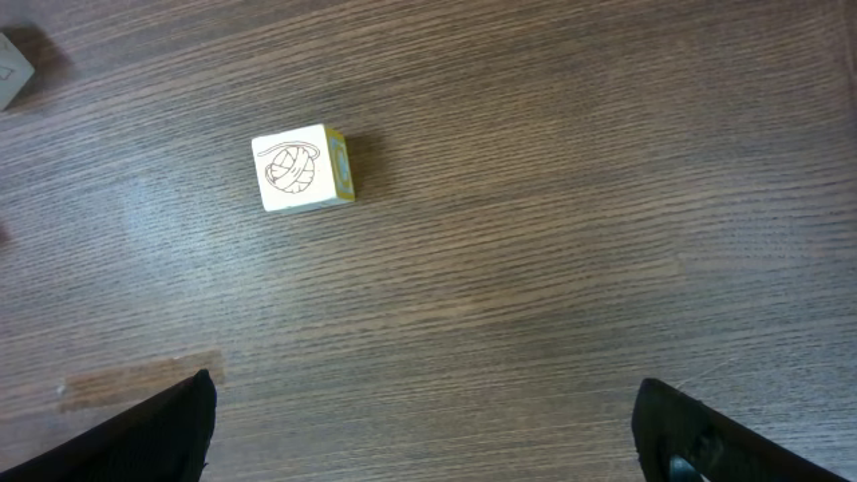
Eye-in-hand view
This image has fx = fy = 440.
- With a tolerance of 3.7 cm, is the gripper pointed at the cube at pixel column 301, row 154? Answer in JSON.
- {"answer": false}
